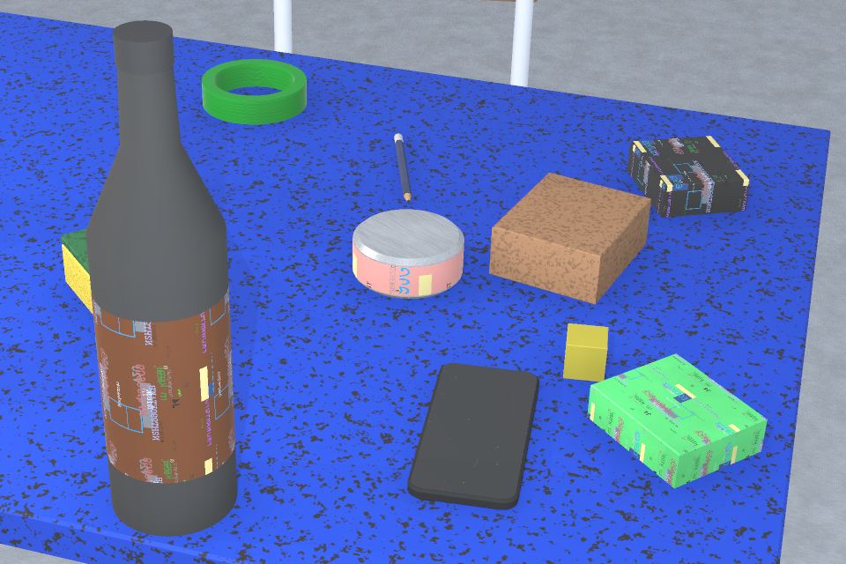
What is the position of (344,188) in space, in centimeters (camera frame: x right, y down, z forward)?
(-6.7, -8.0, 126.2)

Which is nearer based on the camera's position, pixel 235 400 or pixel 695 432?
pixel 695 432

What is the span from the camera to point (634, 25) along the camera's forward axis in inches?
163.77

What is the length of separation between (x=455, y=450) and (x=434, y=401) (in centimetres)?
5.5

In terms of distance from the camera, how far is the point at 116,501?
2.890 feet

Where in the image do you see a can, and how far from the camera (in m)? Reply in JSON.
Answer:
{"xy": [408, 254], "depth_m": 1.099}

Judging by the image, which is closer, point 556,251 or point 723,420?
point 723,420

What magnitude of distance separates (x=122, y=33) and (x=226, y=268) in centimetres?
14.4

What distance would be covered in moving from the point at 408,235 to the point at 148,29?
1.319 feet

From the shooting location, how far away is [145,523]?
0.872 meters

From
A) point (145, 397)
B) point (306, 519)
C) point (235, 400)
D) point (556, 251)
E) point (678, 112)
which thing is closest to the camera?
point (145, 397)

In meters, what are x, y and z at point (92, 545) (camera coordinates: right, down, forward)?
(-0.197, 0.157, 0.884)

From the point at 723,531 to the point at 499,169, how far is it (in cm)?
49.2

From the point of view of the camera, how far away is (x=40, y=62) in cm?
147.4

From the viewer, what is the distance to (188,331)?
31.75 inches

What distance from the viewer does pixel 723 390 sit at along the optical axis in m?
0.974

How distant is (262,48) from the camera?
393.5 cm

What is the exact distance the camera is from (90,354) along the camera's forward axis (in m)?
1.035
